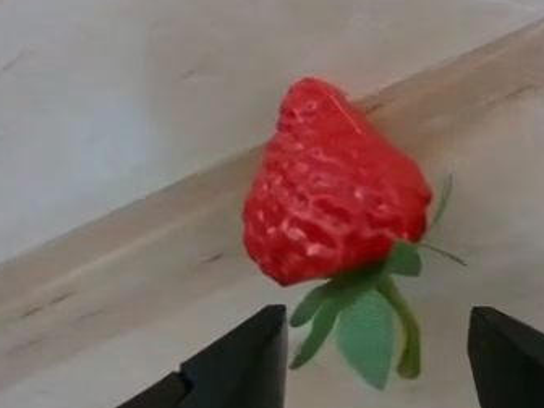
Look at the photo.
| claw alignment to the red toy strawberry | left: 0.9 centimeters and up: 3.1 centimeters |
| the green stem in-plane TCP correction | right: 0.8 centimeters and down: 1.8 centimeters |
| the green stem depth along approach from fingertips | 1.2 centimeters |
